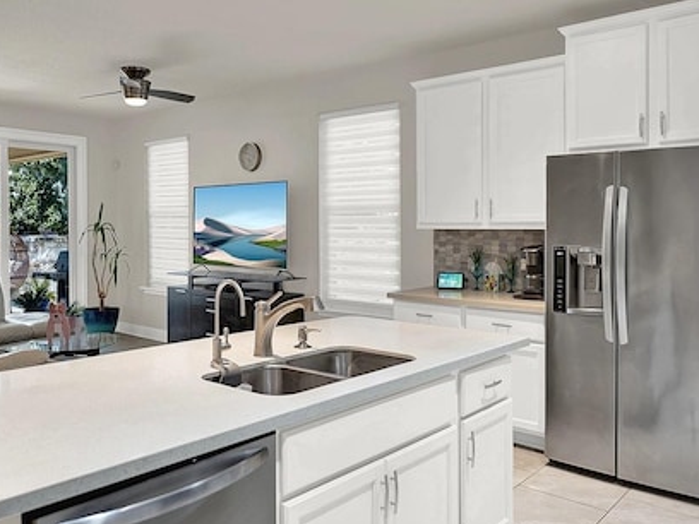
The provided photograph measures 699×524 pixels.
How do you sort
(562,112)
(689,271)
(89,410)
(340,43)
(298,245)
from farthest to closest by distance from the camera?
(298,245) > (340,43) > (562,112) > (689,271) > (89,410)

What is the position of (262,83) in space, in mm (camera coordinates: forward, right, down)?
(5890, -800, -1655)

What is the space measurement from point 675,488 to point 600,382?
0.59m

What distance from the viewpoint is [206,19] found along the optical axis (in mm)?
4030

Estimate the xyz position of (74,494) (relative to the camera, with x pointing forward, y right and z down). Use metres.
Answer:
(1.15, -0.49, 0.42)

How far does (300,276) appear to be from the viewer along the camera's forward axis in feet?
19.0

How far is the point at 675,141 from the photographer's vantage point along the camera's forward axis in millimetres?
3382

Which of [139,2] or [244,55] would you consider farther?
[244,55]

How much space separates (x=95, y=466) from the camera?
1201mm

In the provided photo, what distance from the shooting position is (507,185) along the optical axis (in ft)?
13.5

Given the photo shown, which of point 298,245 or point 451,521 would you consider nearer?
point 451,521

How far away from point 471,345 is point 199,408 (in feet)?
3.94

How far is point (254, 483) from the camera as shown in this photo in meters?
1.52

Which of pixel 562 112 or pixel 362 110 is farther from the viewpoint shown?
pixel 362 110

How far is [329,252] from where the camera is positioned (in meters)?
5.62

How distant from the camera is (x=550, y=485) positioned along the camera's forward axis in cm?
345

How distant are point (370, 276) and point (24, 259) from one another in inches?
165

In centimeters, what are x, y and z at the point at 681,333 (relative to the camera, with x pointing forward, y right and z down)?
(321, 159, 34)

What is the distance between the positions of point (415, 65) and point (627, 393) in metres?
2.86

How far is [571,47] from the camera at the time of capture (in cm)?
372

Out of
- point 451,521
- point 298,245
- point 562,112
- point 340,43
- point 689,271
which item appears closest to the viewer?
point 451,521

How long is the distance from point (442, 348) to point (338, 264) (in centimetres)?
322

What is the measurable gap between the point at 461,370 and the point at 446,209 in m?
2.30
